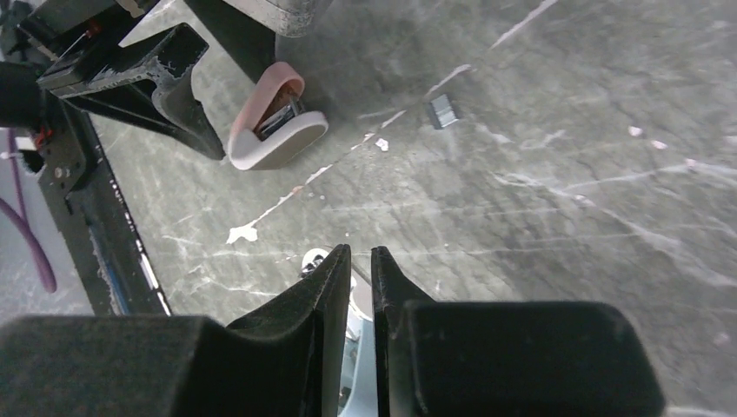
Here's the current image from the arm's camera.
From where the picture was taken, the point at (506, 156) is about 18.8 centimeters away.
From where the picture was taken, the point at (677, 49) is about 15.2 centimeters away.
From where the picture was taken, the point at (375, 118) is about 21.9 centimeters away.
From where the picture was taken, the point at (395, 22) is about 20.7 centimeters away.
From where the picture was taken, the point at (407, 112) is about 20.9 centimeters away.
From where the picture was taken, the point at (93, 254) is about 38.0 centimeters away.
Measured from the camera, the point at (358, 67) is 22.0 centimeters away.
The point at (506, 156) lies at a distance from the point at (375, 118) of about 7.7 centimeters.
